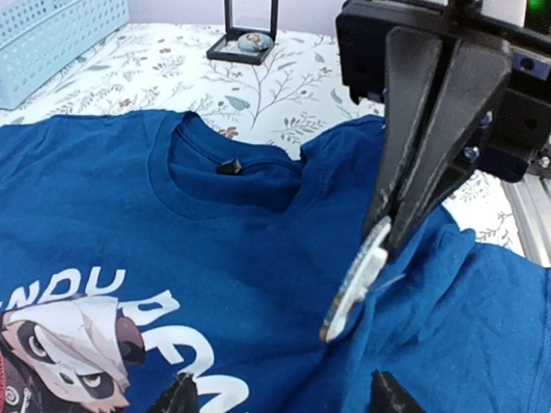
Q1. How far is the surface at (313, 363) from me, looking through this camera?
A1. Approx. 6.8 inches

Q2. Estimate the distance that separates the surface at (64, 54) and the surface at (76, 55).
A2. Approx. 1.0 inches

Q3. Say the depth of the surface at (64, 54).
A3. Approx. 15.1 inches

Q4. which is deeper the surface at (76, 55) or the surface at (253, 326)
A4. The surface at (76, 55)

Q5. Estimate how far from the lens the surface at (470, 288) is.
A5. Approx. 8.1 inches

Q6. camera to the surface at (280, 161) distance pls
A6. Approx. 10.8 inches

